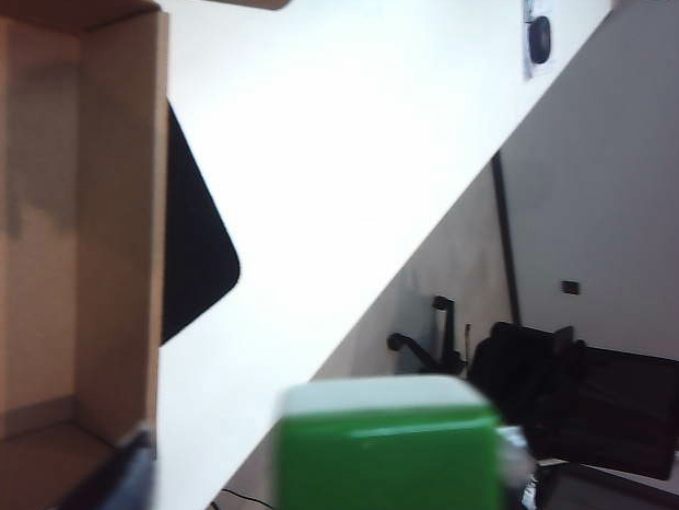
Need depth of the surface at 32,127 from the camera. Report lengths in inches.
About 8.5 inches.

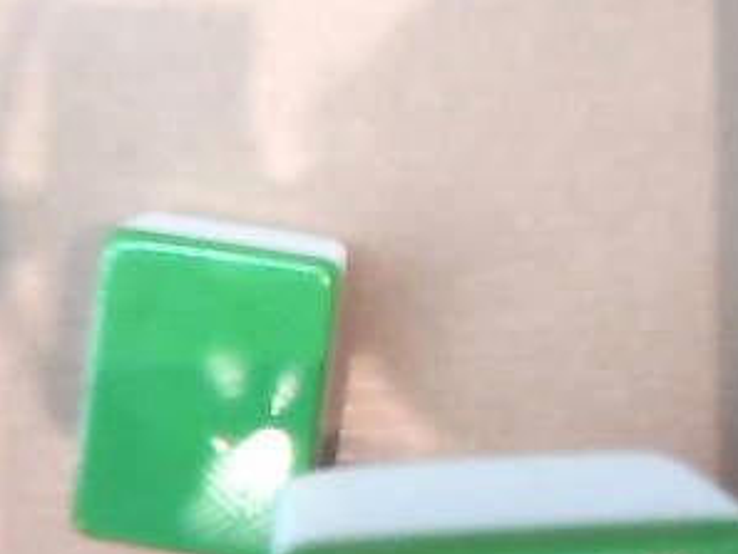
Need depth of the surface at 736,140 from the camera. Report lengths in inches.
About 6.4 inches.

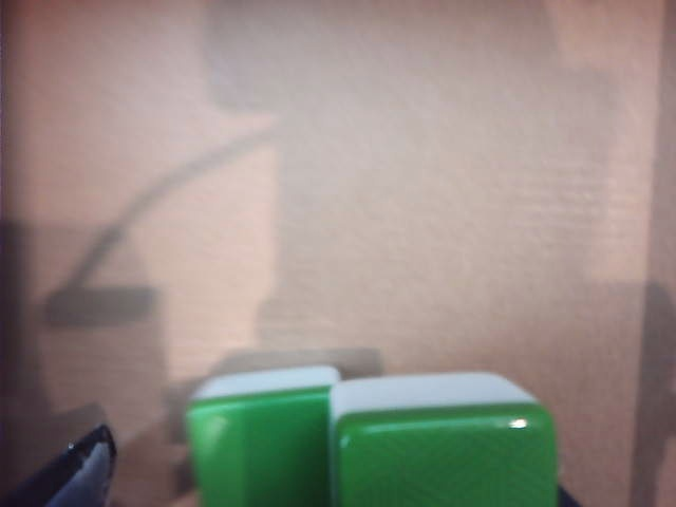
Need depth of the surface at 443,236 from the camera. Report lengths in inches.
About 4.7 inches.

